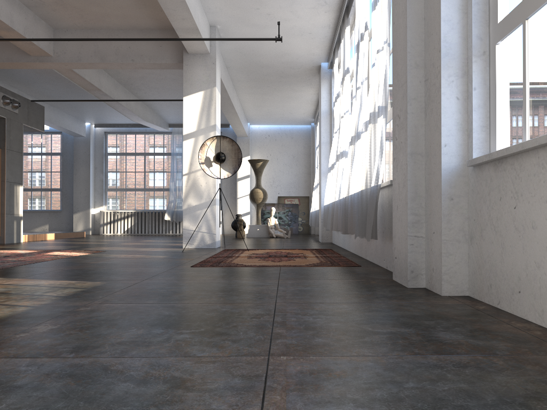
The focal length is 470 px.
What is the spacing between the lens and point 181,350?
177cm

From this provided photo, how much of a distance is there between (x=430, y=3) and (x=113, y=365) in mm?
3047

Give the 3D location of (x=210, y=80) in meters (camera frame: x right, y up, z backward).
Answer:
(-1.48, 2.40, -8.44)

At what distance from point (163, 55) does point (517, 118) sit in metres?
7.36

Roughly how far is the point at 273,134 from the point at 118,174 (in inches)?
230

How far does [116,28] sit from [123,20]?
446mm

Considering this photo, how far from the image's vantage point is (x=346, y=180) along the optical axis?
619 centimetres

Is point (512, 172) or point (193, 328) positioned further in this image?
point (512, 172)

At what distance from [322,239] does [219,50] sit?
14.7ft

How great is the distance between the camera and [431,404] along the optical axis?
1.25m

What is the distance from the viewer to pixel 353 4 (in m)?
7.18

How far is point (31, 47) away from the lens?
26.7 feet

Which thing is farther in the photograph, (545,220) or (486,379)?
(545,220)

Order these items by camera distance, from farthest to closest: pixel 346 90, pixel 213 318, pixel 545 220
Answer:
pixel 346 90 > pixel 213 318 > pixel 545 220

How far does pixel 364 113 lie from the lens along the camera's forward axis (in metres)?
5.82

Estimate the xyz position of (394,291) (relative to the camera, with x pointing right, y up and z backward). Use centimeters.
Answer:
(69, -52, -323)

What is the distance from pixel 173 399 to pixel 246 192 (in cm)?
1578

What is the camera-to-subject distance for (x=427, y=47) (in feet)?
11.0

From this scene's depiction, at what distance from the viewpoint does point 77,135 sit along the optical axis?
16.5 m

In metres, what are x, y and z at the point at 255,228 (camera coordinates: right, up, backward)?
(-1.13, -0.39, -13.86)

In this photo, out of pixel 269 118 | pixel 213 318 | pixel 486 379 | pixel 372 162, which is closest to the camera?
pixel 486 379

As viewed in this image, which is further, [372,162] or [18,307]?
[372,162]

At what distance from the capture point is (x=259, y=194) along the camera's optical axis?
45.8 ft
